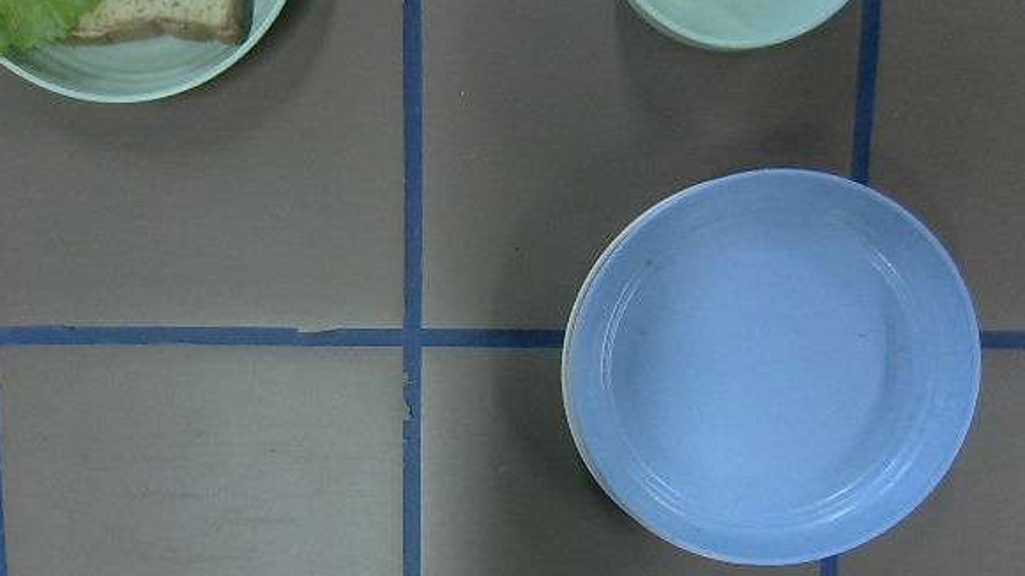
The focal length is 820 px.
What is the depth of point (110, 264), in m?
0.46
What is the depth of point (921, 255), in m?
0.41
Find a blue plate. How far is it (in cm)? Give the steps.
Pixel: (771, 357)
Endpoints: (562, 366), (979, 366)
Span in pixels = 979 - 562 = 417 px
Actual span ≈ 21.3 cm
Distance = focal length · actual span / span in pixels = 820 · 21.3 / 417 = 41.9 cm
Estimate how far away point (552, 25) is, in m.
0.44
